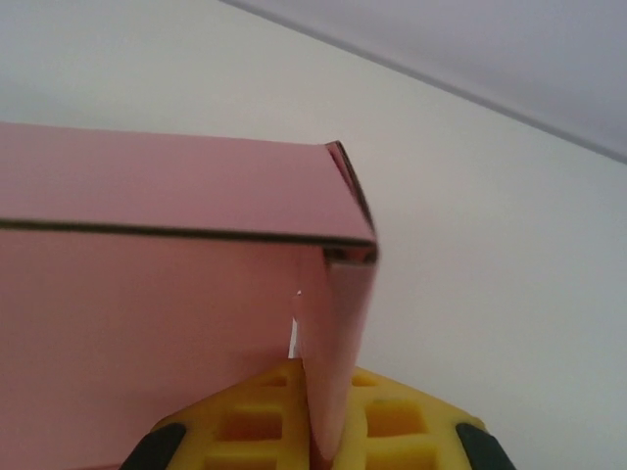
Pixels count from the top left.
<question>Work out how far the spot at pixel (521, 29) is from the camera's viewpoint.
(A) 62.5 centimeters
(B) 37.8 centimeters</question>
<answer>(B) 37.8 centimeters</answer>
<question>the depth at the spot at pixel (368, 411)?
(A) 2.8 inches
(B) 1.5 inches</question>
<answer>(A) 2.8 inches</answer>
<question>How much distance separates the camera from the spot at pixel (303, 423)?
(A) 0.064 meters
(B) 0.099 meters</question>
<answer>(A) 0.064 meters</answer>
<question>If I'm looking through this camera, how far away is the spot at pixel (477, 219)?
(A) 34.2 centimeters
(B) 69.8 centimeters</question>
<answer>(A) 34.2 centimeters</answer>
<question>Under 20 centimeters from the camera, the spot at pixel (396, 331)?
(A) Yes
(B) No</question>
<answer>(B) No</answer>
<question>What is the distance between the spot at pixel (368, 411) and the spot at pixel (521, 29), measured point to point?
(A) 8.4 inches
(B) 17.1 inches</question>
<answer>(B) 17.1 inches</answer>
